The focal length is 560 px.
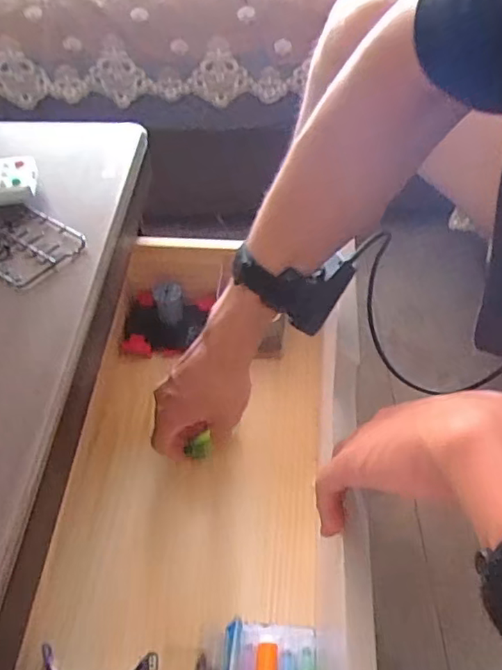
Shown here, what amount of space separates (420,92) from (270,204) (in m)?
0.119

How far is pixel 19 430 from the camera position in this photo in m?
0.355

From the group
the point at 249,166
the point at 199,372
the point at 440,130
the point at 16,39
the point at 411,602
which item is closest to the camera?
the point at 440,130

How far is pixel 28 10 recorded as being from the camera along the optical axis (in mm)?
874

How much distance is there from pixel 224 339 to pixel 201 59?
61.0 centimetres

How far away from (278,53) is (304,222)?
1.990 feet

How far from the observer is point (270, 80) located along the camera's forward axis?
0.898m

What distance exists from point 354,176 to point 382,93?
0.191 feet

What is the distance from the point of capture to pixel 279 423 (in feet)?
2.070

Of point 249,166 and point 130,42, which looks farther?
point 249,166

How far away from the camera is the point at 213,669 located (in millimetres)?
429

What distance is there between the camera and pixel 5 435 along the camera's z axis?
13.83 inches

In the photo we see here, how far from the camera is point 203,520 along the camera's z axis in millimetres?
569

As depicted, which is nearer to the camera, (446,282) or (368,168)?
(368,168)

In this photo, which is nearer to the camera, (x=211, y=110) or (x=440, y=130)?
(x=440, y=130)

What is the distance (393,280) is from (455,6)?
795mm

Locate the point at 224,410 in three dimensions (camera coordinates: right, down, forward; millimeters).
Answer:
(-23, 69, 498)

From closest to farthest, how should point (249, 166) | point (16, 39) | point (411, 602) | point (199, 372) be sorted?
point (199, 372) → point (411, 602) → point (16, 39) → point (249, 166)

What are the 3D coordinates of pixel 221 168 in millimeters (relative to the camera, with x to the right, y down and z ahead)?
(-53, -301, 1042)

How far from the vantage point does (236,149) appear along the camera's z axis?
1.002 metres

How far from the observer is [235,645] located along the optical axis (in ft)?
1.451

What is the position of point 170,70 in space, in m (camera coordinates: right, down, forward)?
(-0.124, -0.408, 0.902)

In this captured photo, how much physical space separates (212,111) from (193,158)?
98 millimetres
